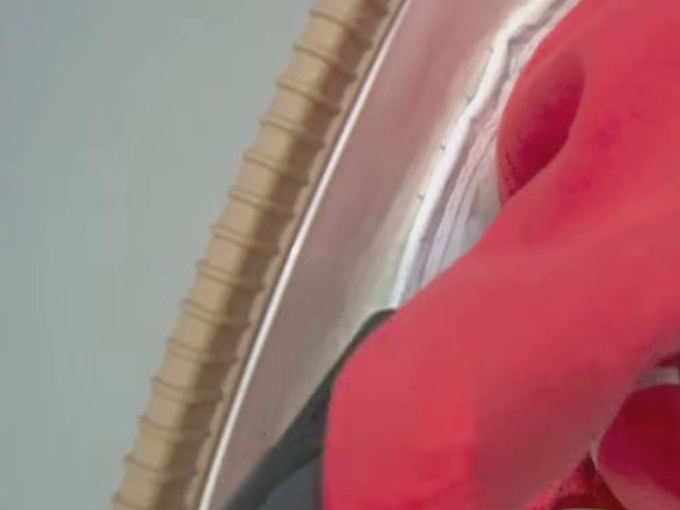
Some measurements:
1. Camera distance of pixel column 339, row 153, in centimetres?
Around 12.7 cm.
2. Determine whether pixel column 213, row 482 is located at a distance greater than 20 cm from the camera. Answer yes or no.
No.
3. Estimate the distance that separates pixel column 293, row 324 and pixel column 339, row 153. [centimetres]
It comes to 3.5 cm.
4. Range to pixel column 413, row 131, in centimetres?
Around 14.3 cm.
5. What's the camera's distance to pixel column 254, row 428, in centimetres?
Approximately 13.3 cm.
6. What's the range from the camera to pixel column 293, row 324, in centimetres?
Somewhere near 13.5 cm.
